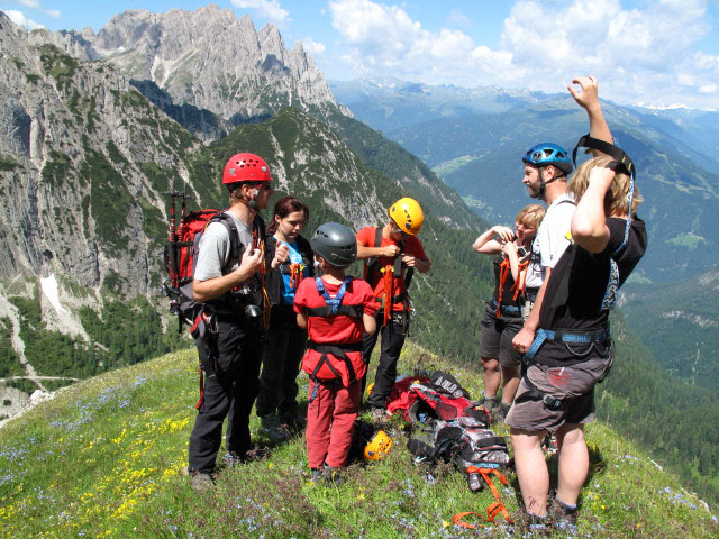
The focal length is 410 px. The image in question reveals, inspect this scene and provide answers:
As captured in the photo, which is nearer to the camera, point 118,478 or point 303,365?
point 303,365

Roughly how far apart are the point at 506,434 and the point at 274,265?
5.25 meters

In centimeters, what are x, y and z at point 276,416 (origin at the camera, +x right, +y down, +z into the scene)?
(-171, 303, 857)

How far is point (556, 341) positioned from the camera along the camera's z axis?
4.36 meters

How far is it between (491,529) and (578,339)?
7.23 feet

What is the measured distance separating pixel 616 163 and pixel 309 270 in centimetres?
509

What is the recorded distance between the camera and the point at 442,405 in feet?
26.2

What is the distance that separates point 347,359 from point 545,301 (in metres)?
2.76

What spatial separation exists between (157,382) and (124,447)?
5294 millimetres

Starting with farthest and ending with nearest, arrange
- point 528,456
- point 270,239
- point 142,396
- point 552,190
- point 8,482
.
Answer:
point 142,396 > point 8,482 > point 270,239 > point 552,190 > point 528,456

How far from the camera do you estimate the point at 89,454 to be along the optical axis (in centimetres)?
948

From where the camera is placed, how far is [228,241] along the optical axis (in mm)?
5551

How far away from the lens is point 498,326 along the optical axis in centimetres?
839

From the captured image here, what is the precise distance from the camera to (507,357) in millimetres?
7926

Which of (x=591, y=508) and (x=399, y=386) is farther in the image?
(x=399, y=386)

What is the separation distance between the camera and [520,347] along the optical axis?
4664 mm

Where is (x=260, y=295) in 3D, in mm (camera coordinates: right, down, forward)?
(-1472, 391, 6137)

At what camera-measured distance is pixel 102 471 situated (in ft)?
28.2

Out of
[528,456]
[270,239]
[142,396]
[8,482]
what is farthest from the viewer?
[142,396]

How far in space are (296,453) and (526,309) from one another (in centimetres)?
447

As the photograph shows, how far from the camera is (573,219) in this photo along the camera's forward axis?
358cm

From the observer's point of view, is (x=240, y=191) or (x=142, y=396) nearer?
(x=240, y=191)

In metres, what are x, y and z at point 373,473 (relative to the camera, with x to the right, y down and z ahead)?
(0.20, 2.97, 6.04)
